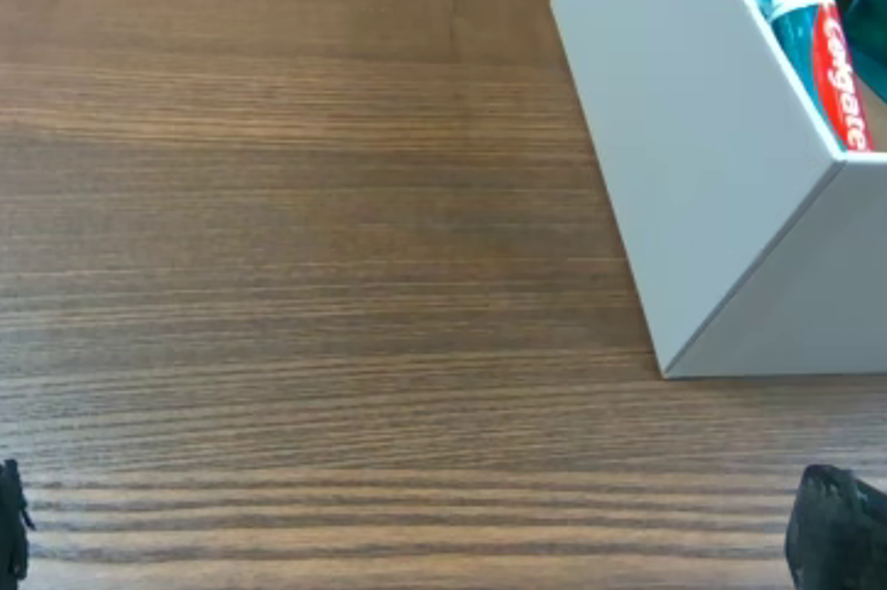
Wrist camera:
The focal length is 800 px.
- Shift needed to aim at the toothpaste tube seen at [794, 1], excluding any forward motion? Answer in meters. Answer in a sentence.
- In the wrist camera view, aligning the jaws with the toothpaste tube seen at [794, 1] takes a move of 0.133 meters right and 0.019 meters up.
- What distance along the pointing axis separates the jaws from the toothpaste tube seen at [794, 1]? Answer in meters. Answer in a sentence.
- The remaining forward travel before the fingers are even with the toothpaste tube seen at [794, 1] is 0.212 meters.
